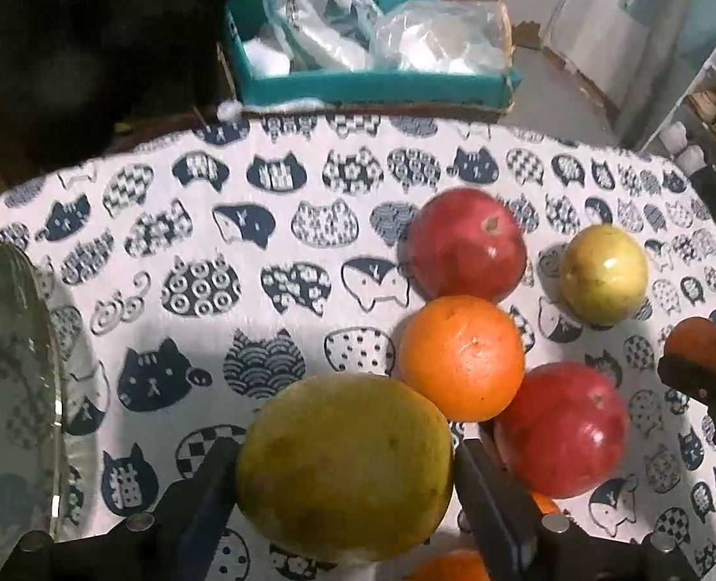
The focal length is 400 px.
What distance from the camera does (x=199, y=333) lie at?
0.179 metres

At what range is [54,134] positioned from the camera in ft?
1.636

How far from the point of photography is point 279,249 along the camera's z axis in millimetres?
225

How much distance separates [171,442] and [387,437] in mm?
111

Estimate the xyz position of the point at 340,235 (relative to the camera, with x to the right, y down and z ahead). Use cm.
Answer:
(-1.0, -3.4, 24.0)

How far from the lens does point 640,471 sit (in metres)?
0.199

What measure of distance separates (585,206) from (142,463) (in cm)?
37.8

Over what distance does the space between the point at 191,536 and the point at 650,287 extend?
1.265ft

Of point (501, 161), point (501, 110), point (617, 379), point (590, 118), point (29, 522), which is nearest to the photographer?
point (29, 522)

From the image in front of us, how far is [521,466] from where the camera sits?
0.165 meters

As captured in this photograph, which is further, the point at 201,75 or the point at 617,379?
the point at 201,75

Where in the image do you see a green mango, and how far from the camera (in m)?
(345, 466), 0.085 m

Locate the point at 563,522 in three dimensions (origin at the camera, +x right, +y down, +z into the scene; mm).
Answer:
(46, 49, 67)

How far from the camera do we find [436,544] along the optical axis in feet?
0.534

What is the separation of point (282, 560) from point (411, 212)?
0.724 ft

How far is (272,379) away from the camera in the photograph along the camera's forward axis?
0.183 meters

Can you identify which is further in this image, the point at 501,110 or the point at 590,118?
the point at 590,118

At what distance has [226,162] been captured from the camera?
24.2cm
